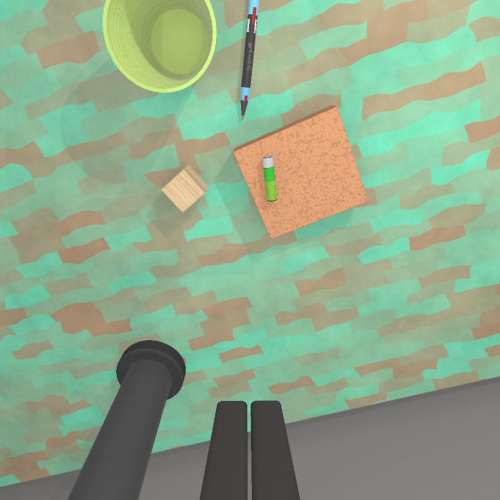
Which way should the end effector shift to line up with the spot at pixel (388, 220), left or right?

right

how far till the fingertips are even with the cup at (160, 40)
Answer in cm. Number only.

33.8

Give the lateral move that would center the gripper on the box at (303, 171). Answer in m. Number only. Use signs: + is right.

0.057

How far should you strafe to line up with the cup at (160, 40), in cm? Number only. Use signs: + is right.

-8.3

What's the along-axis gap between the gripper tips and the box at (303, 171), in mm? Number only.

305

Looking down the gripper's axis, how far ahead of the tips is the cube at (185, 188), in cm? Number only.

30.9

